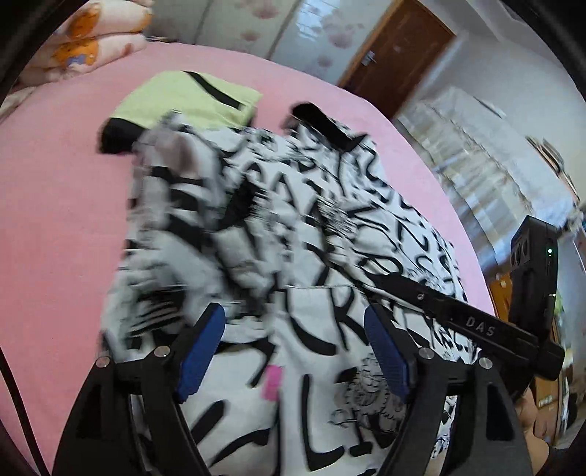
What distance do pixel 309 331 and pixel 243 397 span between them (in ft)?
0.345

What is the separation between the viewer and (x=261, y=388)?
0.610ft

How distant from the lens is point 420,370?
2.52 inches

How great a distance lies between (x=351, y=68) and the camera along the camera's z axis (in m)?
1.577

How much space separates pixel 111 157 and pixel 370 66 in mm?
2958

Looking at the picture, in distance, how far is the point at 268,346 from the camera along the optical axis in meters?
0.215

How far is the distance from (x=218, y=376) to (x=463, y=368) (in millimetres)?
195

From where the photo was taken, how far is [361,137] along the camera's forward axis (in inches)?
22.12

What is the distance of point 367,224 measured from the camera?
40.2cm

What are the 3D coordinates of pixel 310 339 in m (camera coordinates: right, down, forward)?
(0.021, 0.102, 0.238)

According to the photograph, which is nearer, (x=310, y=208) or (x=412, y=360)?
(x=412, y=360)

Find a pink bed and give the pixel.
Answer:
[66, 220]

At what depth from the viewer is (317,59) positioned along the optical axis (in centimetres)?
151.1

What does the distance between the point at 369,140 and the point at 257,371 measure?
0.614 metres

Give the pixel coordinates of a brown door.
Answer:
[396,55]

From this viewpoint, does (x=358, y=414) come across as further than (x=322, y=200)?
No

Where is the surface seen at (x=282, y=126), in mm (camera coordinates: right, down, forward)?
(-24, -324, 538)

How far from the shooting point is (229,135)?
35.8cm

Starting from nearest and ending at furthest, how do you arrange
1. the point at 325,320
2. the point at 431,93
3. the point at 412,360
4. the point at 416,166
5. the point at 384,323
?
the point at 412,360, the point at 384,323, the point at 325,320, the point at 416,166, the point at 431,93
